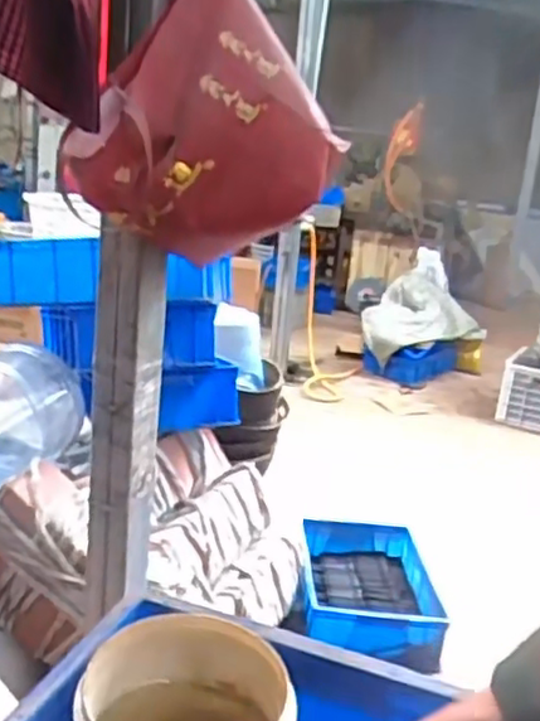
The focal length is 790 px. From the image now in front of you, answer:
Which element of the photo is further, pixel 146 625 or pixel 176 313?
pixel 176 313

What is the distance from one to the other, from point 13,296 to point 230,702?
139.5cm

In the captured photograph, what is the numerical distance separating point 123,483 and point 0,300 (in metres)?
0.756

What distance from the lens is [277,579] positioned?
6.778ft

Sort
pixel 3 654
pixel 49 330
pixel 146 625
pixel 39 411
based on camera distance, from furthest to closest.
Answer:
pixel 49 330 > pixel 39 411 > pixel 3 654 > pixel 146 625

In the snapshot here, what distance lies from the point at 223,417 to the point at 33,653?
70.6 centimetres

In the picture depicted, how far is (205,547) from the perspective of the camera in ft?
5.882

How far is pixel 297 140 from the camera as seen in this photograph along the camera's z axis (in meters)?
1.110

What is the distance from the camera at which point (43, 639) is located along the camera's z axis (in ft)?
5.213

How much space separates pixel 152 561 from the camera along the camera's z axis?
5.364ft

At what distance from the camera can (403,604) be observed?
7.435 feet

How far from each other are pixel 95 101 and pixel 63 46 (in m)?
0.078

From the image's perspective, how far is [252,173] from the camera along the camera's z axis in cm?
110.9

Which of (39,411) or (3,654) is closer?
(3,654)

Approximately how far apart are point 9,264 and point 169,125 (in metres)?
0.875

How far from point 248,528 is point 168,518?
269mm

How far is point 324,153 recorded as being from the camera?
1121 millimetres

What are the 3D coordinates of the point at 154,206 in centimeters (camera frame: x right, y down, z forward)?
(-16.2, -21.4, 109.8)

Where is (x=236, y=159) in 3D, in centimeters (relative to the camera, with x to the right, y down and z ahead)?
(-4.8, -27.7, 109.8)

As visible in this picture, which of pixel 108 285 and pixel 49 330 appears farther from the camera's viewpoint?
pixel 49 330

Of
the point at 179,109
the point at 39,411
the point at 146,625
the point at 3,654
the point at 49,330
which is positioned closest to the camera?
the point at 146,625

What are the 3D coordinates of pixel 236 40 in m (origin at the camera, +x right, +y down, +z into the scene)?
(-0.048, -0.438, 1.100)

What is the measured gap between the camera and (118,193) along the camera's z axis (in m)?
1.081
